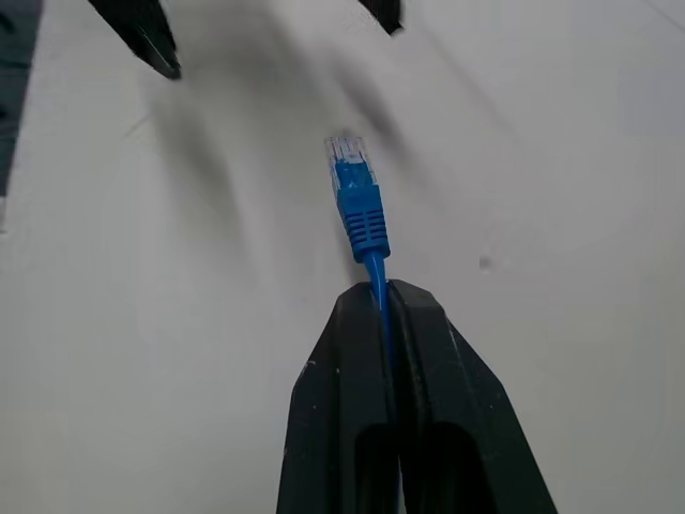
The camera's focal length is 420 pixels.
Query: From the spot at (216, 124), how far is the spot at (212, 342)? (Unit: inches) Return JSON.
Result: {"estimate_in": 4.0}
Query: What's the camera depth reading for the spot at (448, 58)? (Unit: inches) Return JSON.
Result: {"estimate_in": 9.1}
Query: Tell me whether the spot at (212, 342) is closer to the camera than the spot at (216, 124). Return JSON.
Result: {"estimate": true}
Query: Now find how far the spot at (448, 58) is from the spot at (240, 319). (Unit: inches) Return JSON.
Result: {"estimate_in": 7.3}
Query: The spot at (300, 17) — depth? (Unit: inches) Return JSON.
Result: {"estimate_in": 9.2}
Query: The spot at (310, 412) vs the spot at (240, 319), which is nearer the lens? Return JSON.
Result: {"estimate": "spot at (310, 412)"}
